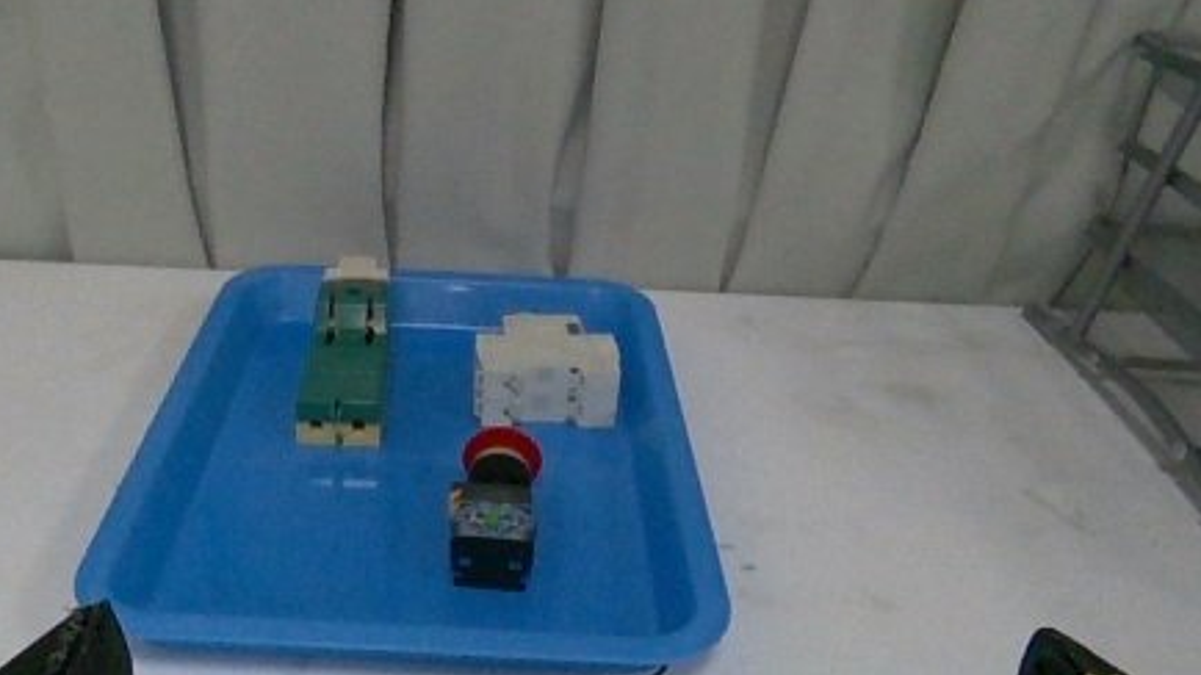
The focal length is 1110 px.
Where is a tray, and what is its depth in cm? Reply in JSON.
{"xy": [233, 579], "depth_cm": 48.9}
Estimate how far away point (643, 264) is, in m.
0.72
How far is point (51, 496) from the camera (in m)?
0.54
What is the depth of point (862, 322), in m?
0.73
